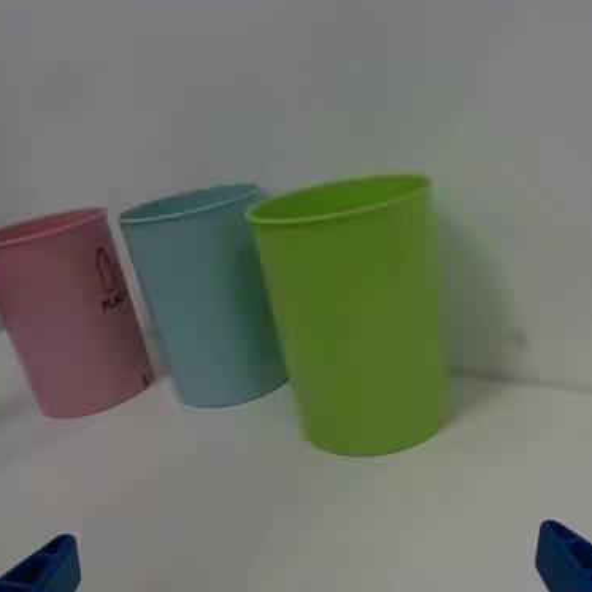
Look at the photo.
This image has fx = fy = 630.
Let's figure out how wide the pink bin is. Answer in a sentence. The pink bin has a width of 13.9 cm.
